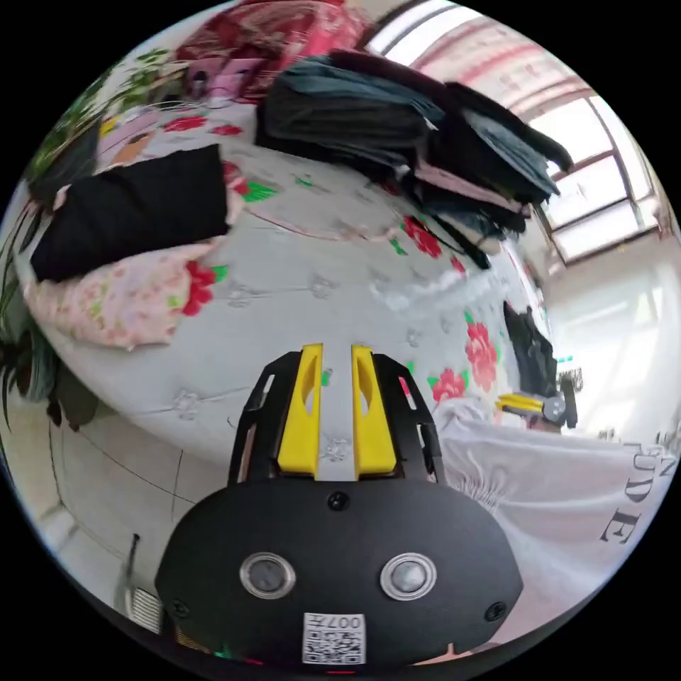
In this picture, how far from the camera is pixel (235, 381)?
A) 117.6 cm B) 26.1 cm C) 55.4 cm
B
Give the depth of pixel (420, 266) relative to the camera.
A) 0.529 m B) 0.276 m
A
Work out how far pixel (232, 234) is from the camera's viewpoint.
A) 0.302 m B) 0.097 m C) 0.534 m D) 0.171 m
A
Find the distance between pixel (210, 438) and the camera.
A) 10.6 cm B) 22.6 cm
B
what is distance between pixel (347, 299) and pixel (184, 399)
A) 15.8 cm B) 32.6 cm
B
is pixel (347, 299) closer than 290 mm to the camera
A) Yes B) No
B
